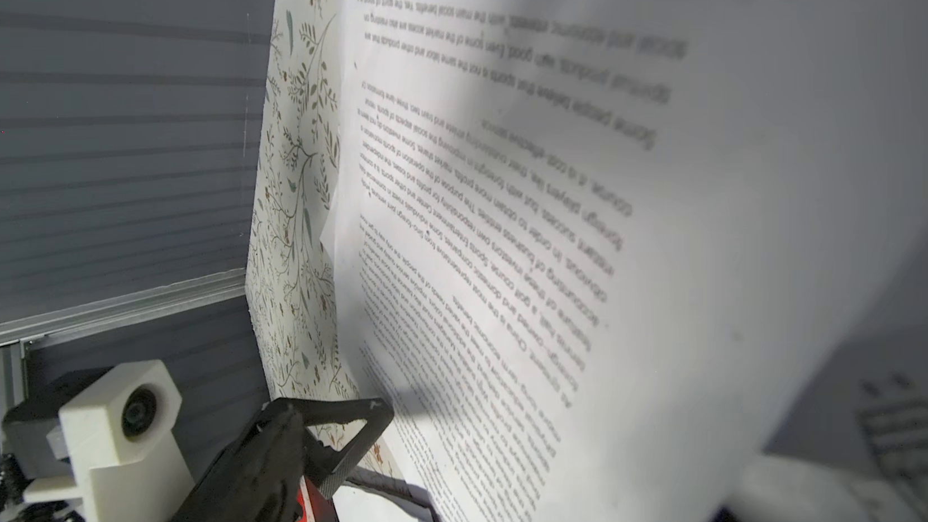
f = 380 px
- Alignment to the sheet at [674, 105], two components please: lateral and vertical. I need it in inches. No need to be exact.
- right 2 inches / up 3 inches
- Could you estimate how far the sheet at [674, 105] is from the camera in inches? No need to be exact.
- 3 inches
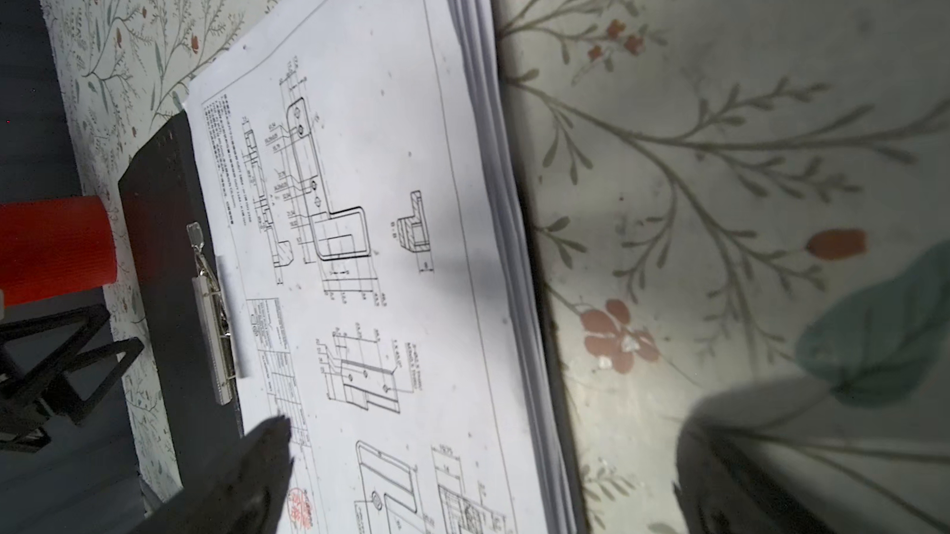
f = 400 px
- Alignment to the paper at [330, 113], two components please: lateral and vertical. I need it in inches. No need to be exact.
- left 2 inches / up 2 inches
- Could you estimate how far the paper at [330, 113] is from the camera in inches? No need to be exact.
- 6 inches
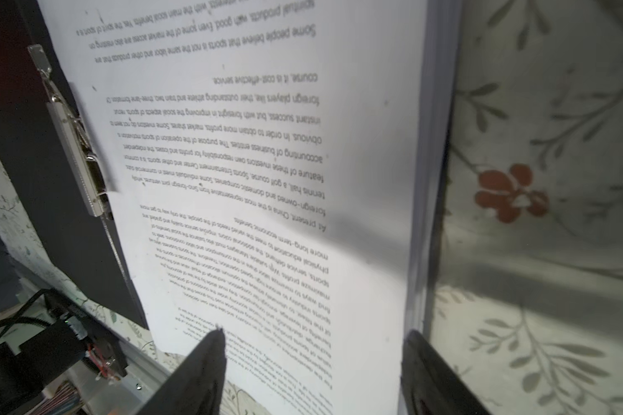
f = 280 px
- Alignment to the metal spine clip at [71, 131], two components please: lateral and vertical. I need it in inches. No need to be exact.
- left 6 inches / up 2 inches
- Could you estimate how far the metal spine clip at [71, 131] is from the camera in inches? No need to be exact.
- 7 inches
